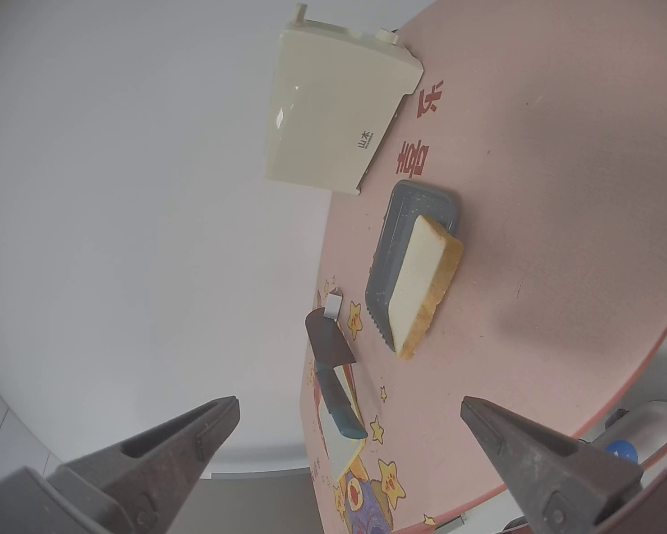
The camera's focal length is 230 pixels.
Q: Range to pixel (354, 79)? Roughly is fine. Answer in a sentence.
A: The range from the camera to pixel (354, 79) is 8 in.
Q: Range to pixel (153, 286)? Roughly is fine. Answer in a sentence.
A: The range from the camera to pixel (153, 286) is 22 in.
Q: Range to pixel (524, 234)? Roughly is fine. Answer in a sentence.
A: The range from the camera to pixel (524, 234) is 4 in.
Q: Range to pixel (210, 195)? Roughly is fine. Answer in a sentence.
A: The range from the camera to pixel (210, 195) is 20 in.
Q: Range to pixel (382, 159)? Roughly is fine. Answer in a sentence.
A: The range from the camera to pixel (382, 159) is 12 in.
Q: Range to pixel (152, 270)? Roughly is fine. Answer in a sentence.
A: The range from the camera to pixel (152, 270) is 21 in.
